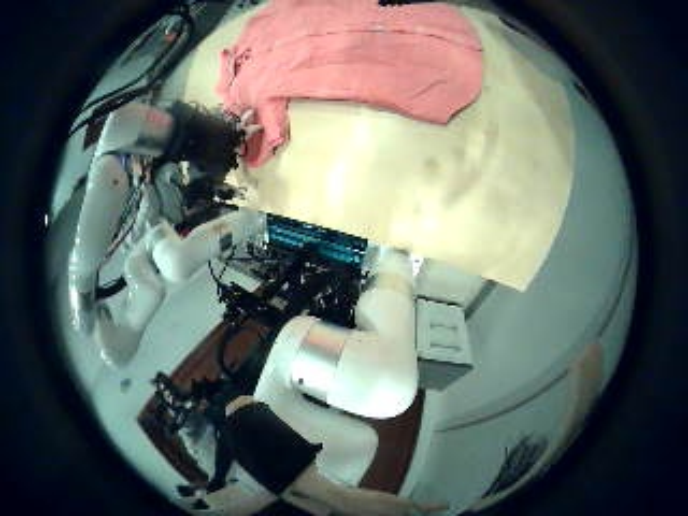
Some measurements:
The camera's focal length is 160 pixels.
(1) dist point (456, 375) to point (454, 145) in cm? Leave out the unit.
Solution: 122.6
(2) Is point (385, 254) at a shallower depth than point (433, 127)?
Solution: No.
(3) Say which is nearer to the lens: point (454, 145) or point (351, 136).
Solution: point (454, 145)
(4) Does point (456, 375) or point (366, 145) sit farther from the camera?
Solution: point (456, 375)
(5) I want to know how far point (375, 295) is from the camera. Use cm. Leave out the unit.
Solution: 23.4
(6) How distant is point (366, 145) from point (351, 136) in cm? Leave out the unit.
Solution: 3.3
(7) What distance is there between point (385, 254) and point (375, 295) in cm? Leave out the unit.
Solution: 12.7
